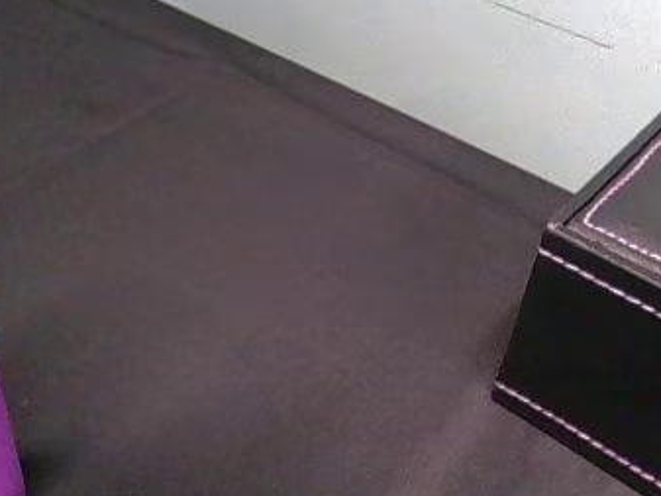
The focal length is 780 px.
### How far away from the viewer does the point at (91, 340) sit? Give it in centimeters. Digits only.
33.0

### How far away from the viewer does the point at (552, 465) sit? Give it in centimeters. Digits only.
29.1

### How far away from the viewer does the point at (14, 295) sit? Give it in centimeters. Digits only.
34.7

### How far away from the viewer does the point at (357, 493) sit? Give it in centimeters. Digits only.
28.0

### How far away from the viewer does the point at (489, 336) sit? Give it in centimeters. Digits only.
33.8

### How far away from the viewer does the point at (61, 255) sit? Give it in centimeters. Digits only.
36.7

